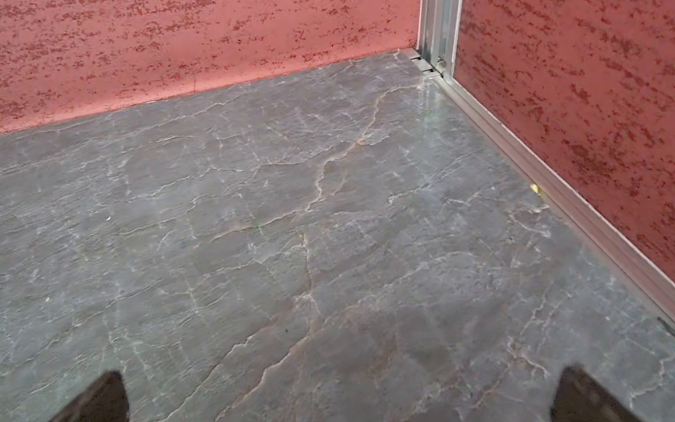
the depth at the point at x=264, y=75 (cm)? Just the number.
46.6
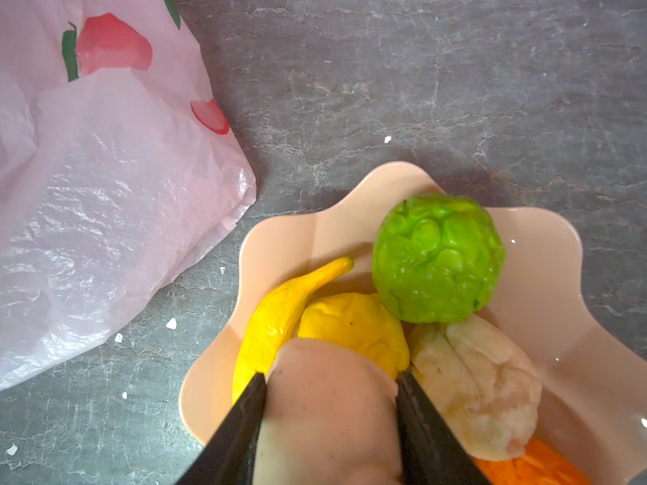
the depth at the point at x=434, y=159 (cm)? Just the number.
23.6
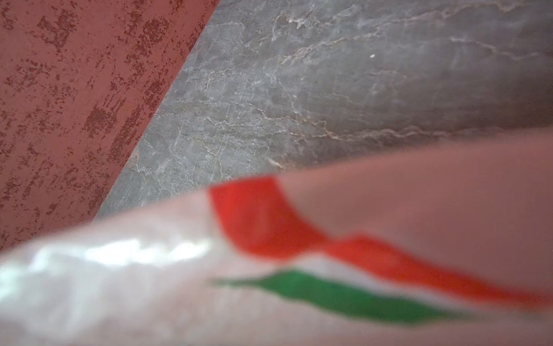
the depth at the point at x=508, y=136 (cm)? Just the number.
9.7
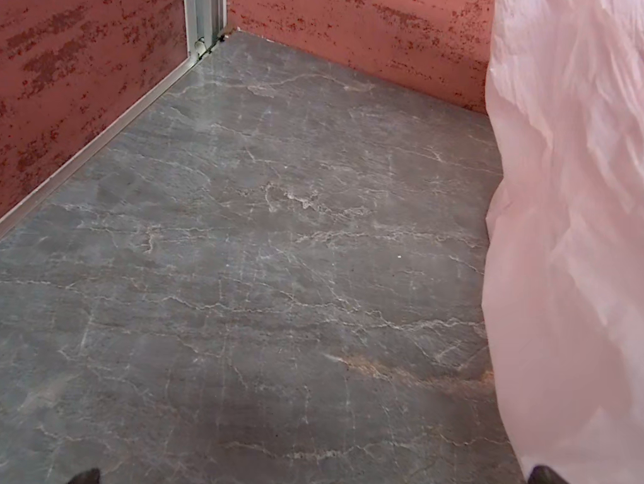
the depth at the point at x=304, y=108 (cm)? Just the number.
39.4
